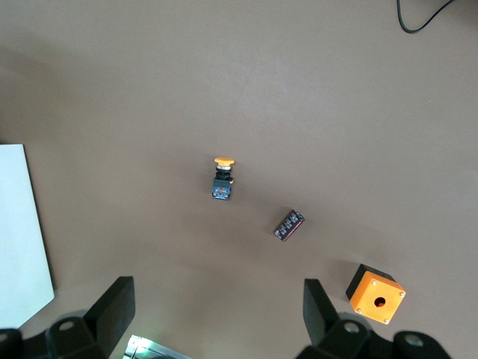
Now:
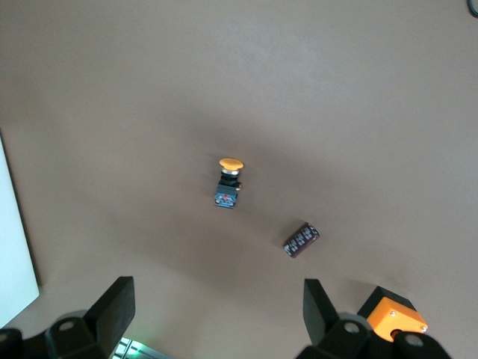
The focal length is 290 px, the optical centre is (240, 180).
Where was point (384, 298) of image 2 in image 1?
[366, 272]
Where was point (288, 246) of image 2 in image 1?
[278, 231]
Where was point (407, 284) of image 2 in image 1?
[386, 260]
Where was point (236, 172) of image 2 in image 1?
[229, 167]
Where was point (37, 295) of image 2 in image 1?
[52, 297]
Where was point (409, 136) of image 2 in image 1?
[370, 128]
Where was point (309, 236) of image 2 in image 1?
[296, 220]
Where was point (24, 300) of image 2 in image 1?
[40, 301]
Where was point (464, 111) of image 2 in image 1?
[411, 105]
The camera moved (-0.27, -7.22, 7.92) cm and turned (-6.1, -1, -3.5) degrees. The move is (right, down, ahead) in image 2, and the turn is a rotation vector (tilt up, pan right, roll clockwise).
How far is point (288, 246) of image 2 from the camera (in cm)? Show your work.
Same point in image 1: (278, 231)
Lens distortion: small
Corrected for the turn = (278, 231) rotated by (6.1, 1, 3.5) degrees = (280, 202)
Disparity in y = 202 - 246 = -44 px
Pixels from centre = 202 - 180 = 22 px
Depth = (focal length × move down - pixels from centre × move ahead) / disparity = (290 × (-7.22) - 22 × 7.92) / (-44) = (-2093.8 - 174.24) / (-44) = -2268.04 / (-44) = 51.5 cm
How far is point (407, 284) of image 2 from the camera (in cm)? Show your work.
Same point in image 1: (386, 260)
Lens distortion: small
Corrected for the turn = (386, 260) rotated by (6.1, 1, 3.5) degrees = (385, 237)
Disparity in y = 237 - 284 = -47 px
Pixels from centre = 237 - 180 = 57 px
Depth = (focal length × move down - pixels from centre × move ahead) / disparity = (290 × (-7.22) - 57 × 7.92) / (-47) = (-2093.8 - 451.44) / (-47) = -2545.24 / (-47) = 54.2 cm
